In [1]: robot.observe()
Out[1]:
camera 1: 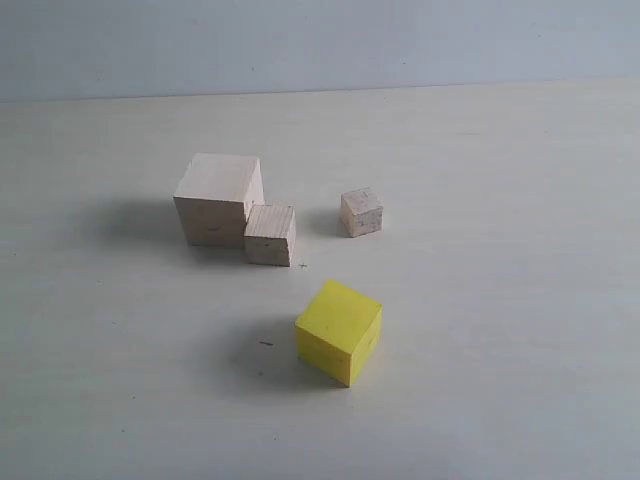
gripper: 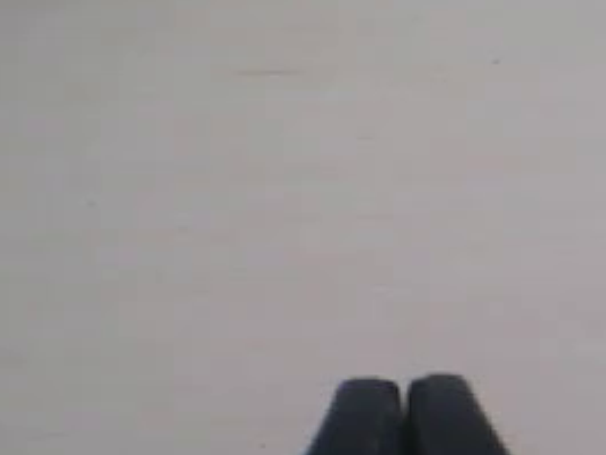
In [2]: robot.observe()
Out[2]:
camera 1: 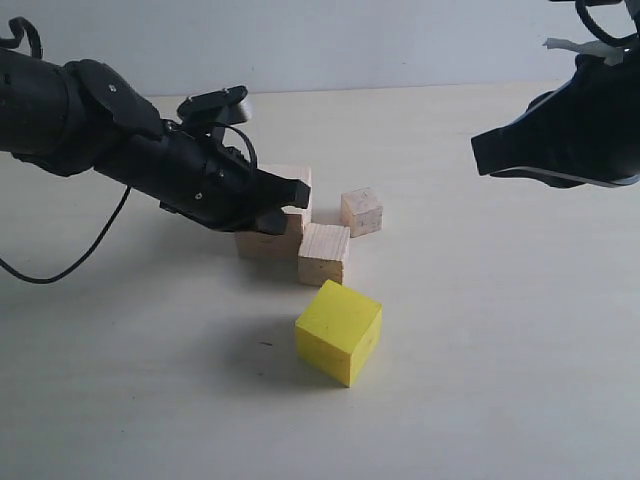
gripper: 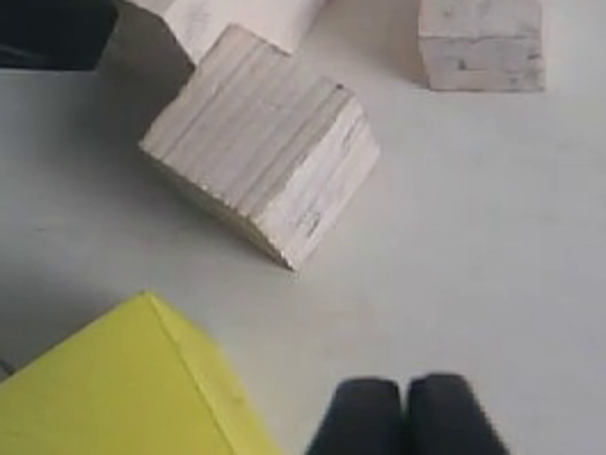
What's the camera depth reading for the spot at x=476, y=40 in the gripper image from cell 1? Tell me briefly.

About 0.580 m.

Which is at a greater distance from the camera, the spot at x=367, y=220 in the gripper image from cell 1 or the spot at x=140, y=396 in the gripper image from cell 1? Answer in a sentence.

The spot at x=367, y=220 in the gripper image from cell 1 is further.

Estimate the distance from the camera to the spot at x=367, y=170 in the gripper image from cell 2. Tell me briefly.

0.376 m or so.

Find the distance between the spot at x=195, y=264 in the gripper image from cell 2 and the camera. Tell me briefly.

Roughly 0.386 m.

